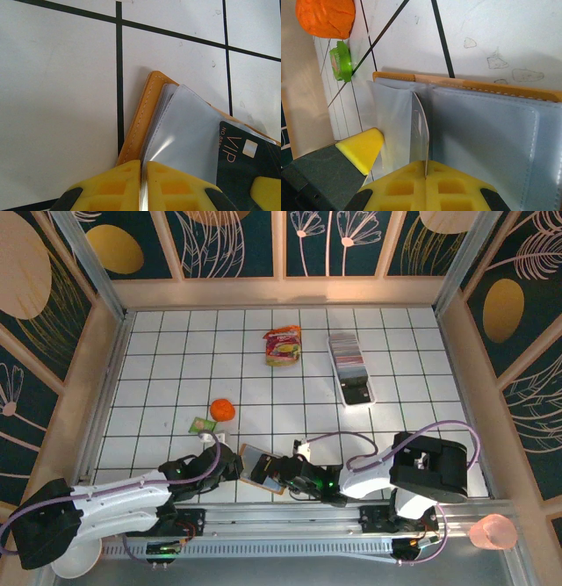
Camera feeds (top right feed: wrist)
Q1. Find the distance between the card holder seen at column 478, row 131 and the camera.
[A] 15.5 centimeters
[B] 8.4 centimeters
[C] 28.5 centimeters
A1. [B]

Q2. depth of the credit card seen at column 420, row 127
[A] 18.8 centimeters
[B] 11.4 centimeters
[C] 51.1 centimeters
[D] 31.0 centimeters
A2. [B]

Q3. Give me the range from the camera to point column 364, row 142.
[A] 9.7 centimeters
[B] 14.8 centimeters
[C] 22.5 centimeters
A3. [B]

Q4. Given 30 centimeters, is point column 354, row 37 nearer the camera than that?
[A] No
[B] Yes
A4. [B]

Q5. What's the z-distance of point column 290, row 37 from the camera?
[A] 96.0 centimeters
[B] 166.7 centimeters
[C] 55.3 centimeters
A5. [C]

